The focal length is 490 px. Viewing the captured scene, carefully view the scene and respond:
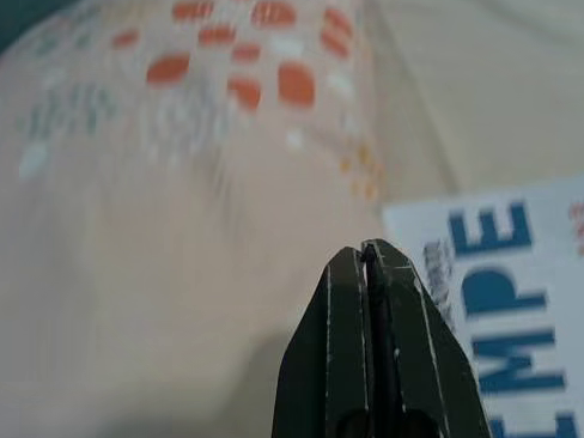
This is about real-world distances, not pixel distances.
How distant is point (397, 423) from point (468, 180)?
0.966 feet

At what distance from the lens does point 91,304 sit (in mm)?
202

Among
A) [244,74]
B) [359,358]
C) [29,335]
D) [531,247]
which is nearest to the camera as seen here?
[359,358]

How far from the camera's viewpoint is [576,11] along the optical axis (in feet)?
1.346

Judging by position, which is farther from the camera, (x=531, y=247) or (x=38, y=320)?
(x=531, y=247)

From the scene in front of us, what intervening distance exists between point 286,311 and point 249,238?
0.126ft

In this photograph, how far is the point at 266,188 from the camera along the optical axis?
0.786 ft

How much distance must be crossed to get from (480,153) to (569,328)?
0.502 feet

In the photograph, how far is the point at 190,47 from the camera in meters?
0.317

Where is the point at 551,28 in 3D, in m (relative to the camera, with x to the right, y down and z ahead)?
(0.229, -0.169, 0.407)

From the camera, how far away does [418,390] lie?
66 millimetres

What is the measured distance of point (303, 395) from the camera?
70 mm

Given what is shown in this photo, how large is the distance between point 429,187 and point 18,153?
25.4 cm

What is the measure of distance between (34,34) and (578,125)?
459 millimetres

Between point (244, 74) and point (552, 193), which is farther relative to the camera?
point (244, 74)

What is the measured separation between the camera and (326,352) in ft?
0.246

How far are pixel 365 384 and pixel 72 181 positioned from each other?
8.73 inches

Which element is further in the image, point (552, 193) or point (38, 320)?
point (552, 193)

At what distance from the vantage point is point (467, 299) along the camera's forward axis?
251 millimetres

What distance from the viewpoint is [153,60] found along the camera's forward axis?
12.28 inches

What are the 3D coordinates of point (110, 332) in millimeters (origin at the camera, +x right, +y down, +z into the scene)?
(-70, 44, 194)

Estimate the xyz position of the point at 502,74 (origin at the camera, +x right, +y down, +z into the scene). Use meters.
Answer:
(0.176, -0.121, 0.391)

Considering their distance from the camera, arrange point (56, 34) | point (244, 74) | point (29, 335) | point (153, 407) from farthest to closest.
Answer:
point (56, 34) → point (244, 74) → point (29, 335) → point (153, 407)
